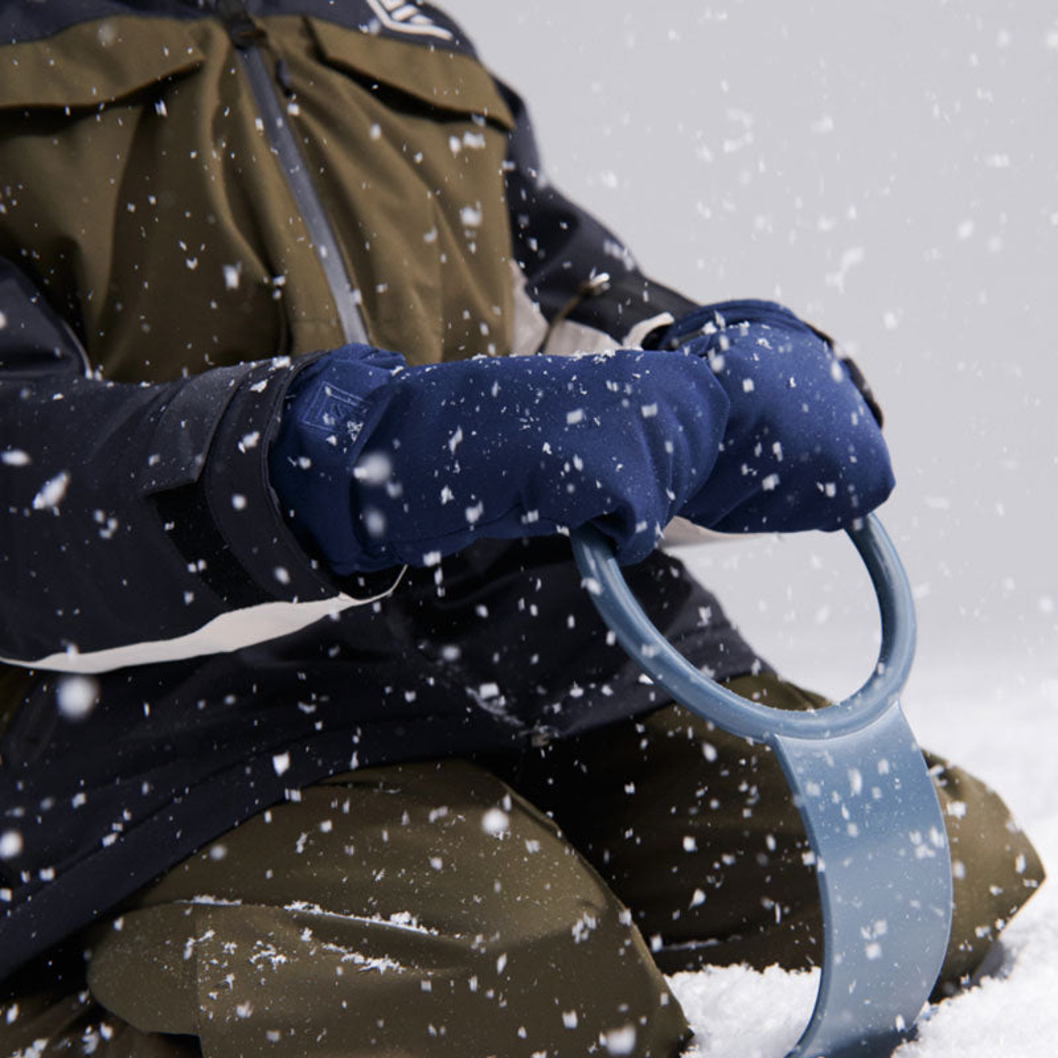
[request] Which of the navy blue mitten seen at column 492, row 448 or the pocket flap seen at column 415, row 72 is the shorter distance from the camera?
A. the pocket flap B. the navy blue mitten
[reply] B.
